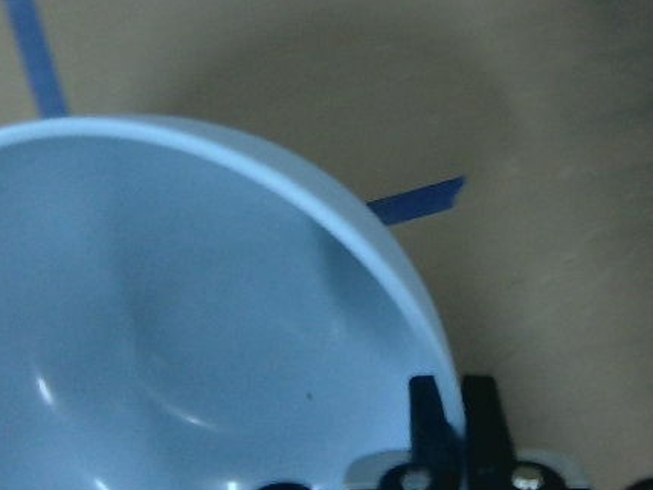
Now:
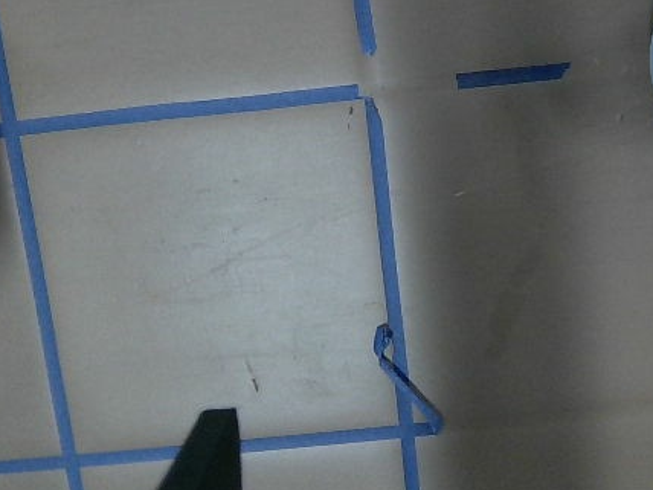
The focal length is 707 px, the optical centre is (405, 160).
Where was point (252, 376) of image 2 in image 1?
out of view
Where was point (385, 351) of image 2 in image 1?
out of view
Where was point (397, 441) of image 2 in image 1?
out of view
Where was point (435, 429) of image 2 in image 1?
out of view
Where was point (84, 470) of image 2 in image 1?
out of view
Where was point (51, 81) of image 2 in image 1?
out of view
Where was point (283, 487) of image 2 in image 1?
out of view
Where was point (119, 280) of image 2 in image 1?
out of view
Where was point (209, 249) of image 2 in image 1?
out of view
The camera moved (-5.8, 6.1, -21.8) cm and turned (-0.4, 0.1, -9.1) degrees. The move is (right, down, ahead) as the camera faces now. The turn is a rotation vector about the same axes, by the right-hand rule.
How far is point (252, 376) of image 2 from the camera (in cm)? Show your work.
Same point in image 1: out of view, so can't triangulate
Depth ≈ 48.5 cm
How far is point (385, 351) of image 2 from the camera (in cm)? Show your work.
Same point in image 1: out of view, so can't triangulate
Depth ≈ 48.2 cm
